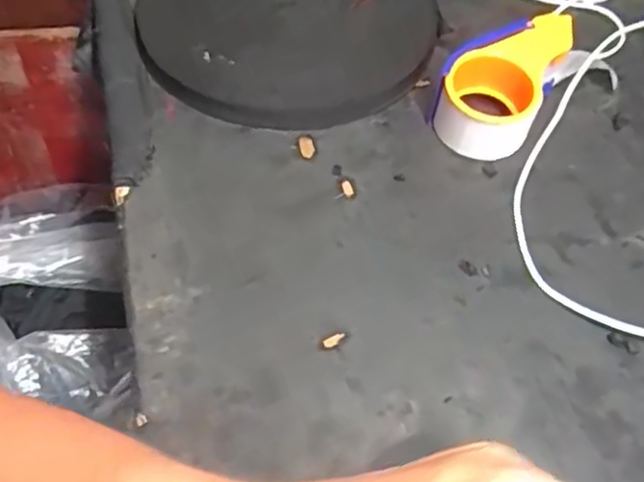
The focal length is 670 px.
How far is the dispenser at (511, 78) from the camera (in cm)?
59.1
